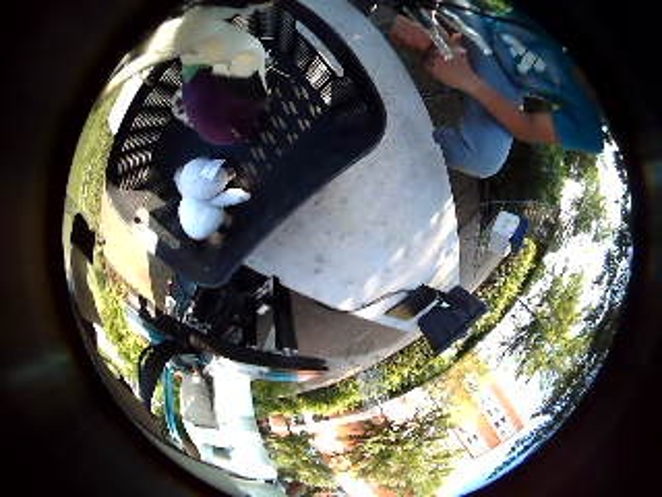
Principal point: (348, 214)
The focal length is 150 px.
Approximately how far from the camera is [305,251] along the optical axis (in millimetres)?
374

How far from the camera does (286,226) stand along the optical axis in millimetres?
324

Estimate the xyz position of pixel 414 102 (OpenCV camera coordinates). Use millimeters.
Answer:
(160, -298, 276)

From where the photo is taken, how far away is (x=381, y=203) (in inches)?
14.87

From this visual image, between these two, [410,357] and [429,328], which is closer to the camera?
[429,328]

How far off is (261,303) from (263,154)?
65.8 cm

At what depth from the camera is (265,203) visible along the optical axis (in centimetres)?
25.4

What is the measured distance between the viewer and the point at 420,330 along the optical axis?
3.079 ft

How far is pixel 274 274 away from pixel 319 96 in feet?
1.349

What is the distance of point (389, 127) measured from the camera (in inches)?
11.42

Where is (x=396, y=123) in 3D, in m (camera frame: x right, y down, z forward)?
(0.110, -0.236, 0.290)

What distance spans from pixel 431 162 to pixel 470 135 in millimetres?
166

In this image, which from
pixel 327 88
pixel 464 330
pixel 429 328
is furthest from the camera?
pixel 429 328

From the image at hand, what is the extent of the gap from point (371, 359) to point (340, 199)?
412.6 centimetres

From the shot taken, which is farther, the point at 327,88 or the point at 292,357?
the point at 292,357

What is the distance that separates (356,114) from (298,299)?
4.176 ft

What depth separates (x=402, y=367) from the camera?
126.76 inches

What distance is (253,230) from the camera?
209 mm

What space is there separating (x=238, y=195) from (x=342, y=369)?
162.35 inches

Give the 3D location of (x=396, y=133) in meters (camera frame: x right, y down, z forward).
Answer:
(0.111, -0.216, 0.302)

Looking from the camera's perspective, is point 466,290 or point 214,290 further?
point 466,290

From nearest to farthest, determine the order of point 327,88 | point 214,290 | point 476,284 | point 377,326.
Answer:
point 327,88
point 214,290
point 377,326
point 476,284

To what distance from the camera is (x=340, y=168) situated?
165 mm
